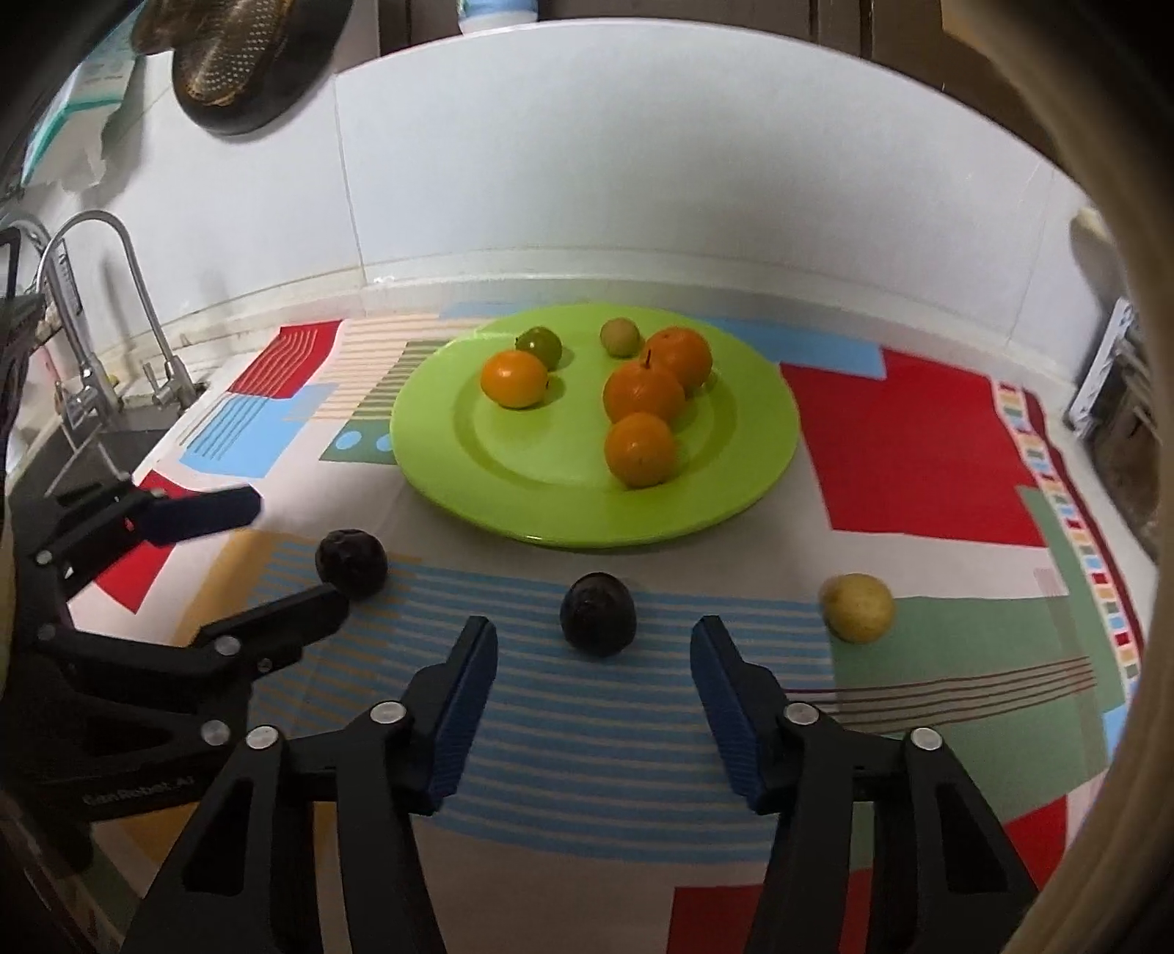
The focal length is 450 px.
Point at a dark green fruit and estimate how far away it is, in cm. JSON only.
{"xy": [596, 614], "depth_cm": 14.0}
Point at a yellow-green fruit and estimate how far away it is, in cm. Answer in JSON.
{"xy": [858, 604], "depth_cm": 13.8}
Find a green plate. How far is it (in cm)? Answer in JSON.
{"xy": [527, 475], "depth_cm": 20.7}
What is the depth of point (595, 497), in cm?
19.0
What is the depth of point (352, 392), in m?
0.275
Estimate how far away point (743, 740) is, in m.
0.073
